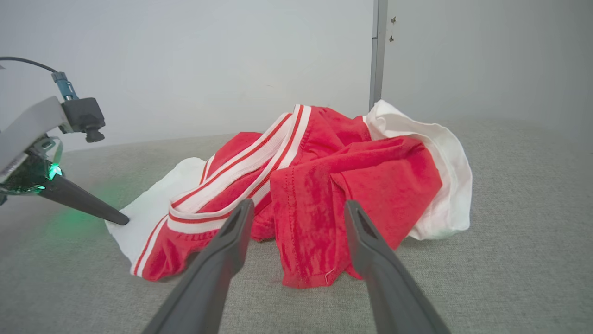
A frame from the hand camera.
Of the pale wall at [185, 60] and the point at [331, 230], which one is farther from the camera? pale wall at [185, 60]
Determine whether the point at [315, 126] is located at a distance greater than 100 mm from the camera. True or false? True
From the camera's point of view, which is nearer: the point at [425, 176] or the point at [214, 65]? point at [425, 176]
Give me the range from the camera to the point at [126, 192]. (in mm) Just the number. 300
Find which of the point at [399, 99] and the point at [380, 115] lies farther from the camera. point at [399, 99]
How far does the pale wall at [185, 60] sit from the point at [380, 115]? (in mm) Just the number. 514
how far the point at [425, 176] from the point at [214, 65]
(in mm) Just the number. 522
